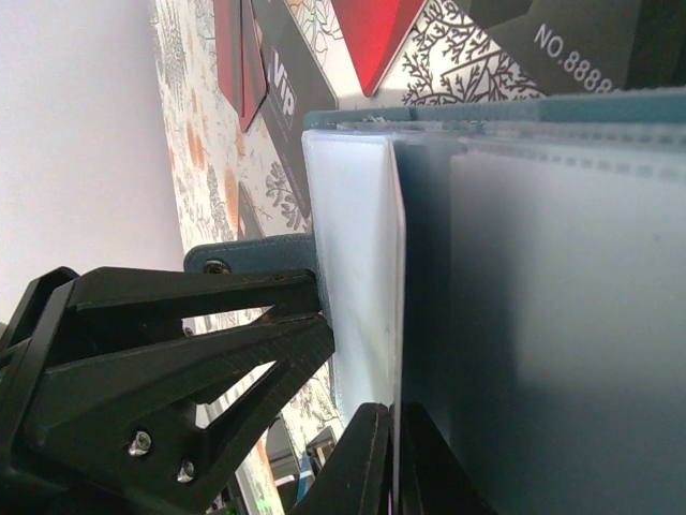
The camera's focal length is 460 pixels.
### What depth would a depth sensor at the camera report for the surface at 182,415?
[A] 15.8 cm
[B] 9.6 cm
A

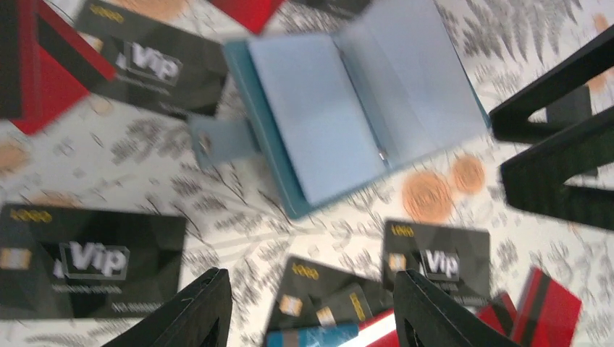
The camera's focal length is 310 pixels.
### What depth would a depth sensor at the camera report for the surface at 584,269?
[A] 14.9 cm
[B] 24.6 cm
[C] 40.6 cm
B

